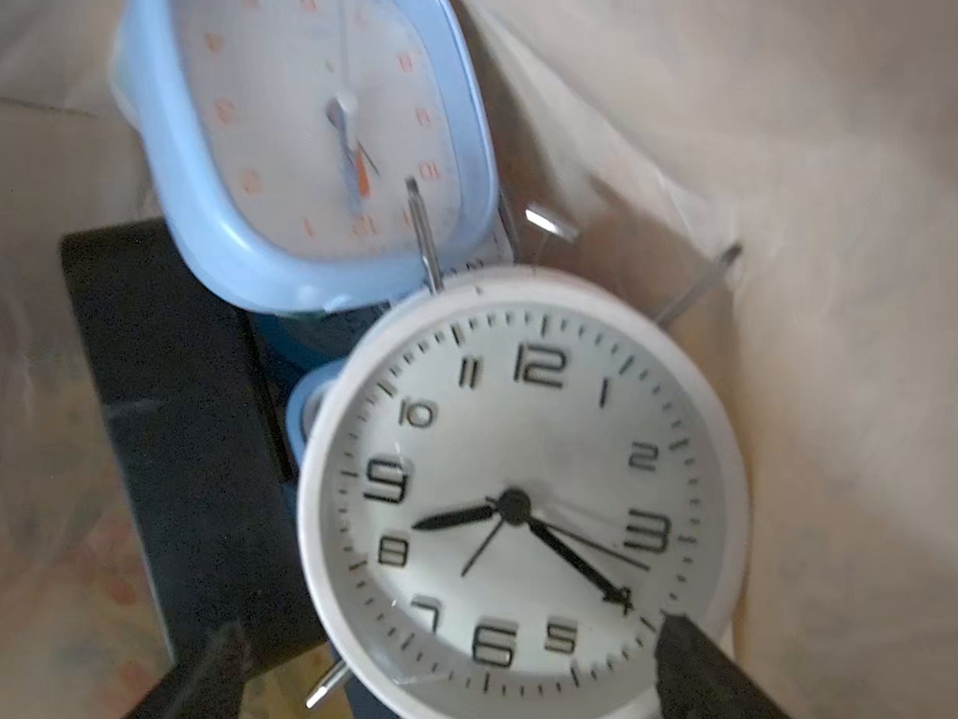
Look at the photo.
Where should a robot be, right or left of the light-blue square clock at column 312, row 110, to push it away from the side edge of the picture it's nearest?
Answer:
left
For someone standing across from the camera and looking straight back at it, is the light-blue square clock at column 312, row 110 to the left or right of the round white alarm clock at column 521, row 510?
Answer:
right
